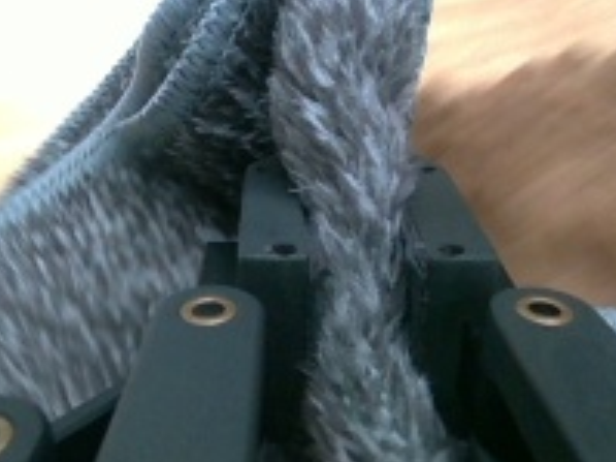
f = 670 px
(1) What's the depth of the point at (267, 175) in this frame? In mm, please.
Solution: 107
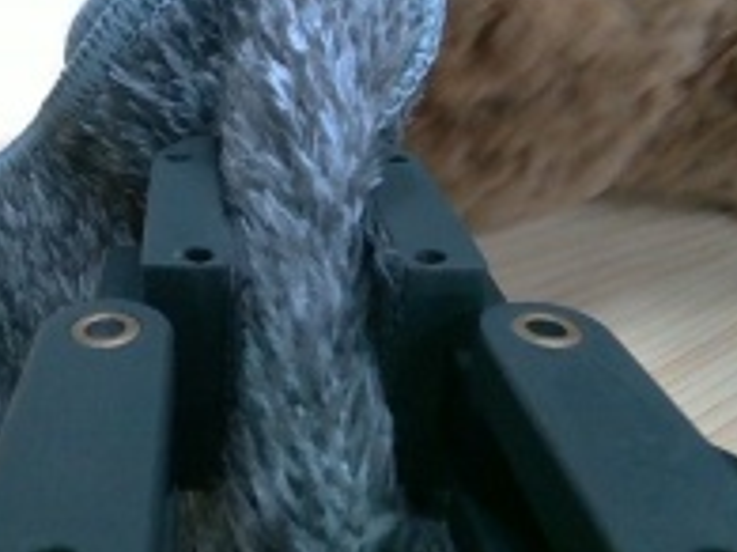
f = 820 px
(2) What's the depth of the grey knitted cloth seen at (258, 126) in this frame? In mm, please.
Solution: 96
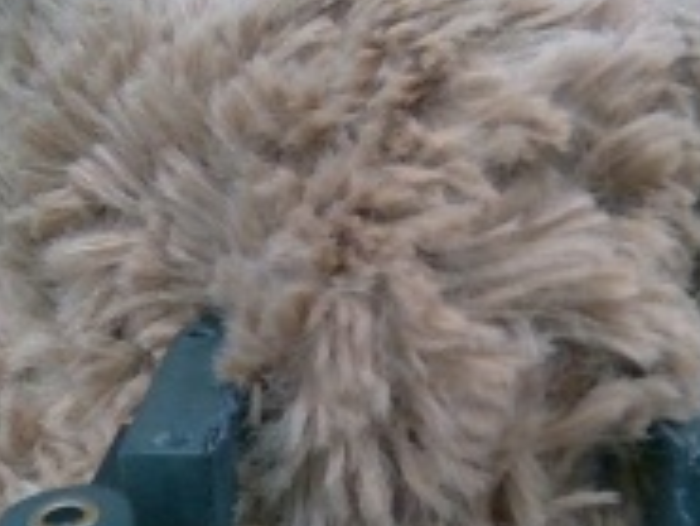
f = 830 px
(3) What's the depth of the point at (580, 437) in this frame? In mm, please.
Solution: 72
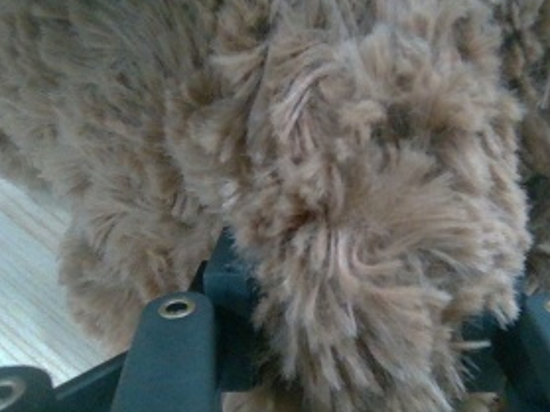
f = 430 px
(4) What's the depth of the plush toy seen at (334, 154) in this frame? In mm, please.
Solution: 67
